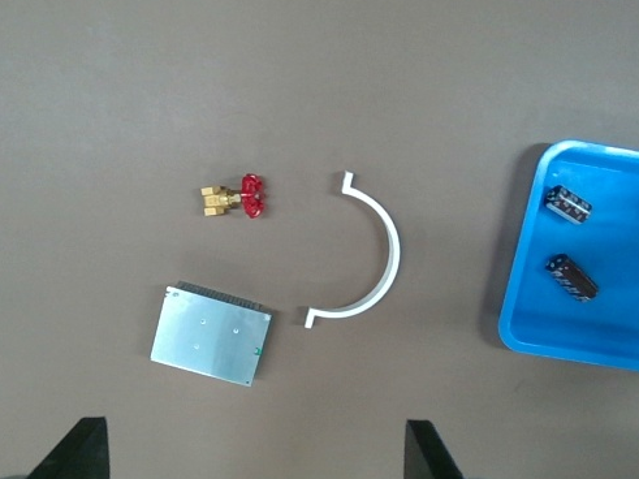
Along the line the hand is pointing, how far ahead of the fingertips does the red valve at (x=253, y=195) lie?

42.8 cm

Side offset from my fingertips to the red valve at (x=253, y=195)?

left: 3.1 cm

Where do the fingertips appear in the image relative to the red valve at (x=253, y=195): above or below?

below

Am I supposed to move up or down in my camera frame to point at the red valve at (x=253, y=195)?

up

